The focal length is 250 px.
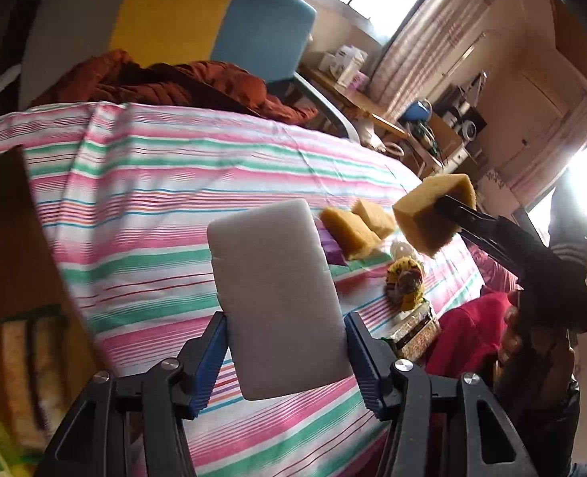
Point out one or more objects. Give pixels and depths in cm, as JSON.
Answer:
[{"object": "yellow sponge block", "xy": [423, 223], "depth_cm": 21.4}, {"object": "patterned box", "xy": [411, 327], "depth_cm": 25.5}, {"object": "red garment", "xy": [471, 331], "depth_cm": 25.7}, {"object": "white rectangular sponge", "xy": [271, 276], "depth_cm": 10.9}, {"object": "striped bed cover", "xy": [163, 180], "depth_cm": 24.1}, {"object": "yellow plush toy", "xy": [405, 282], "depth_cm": 28.6}]

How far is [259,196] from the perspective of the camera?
1.005ft

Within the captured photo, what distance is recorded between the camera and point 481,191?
216.9 cm

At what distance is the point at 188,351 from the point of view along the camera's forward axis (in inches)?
3.09

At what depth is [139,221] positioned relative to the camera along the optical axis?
0.20m

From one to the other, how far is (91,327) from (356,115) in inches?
43.65

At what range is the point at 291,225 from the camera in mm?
115

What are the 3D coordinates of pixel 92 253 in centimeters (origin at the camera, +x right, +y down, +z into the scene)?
(-17.8, 1.1, 16.4)

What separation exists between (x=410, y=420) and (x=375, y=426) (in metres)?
0.20

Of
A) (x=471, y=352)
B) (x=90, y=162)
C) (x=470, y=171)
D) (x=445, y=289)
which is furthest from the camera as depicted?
(x=470, y=171)

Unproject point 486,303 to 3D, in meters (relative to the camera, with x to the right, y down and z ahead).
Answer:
(0.319, 0.101, 0.299)

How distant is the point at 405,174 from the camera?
2.333 feet

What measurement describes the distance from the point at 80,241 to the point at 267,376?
0.20 meters

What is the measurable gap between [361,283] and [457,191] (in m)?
0.16

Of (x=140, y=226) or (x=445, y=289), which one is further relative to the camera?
(x=445, y=289)

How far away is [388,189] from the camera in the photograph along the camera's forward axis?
0.55 meters

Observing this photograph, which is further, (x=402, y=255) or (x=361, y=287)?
(x=402, y=255)

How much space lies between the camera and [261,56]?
2.529ft
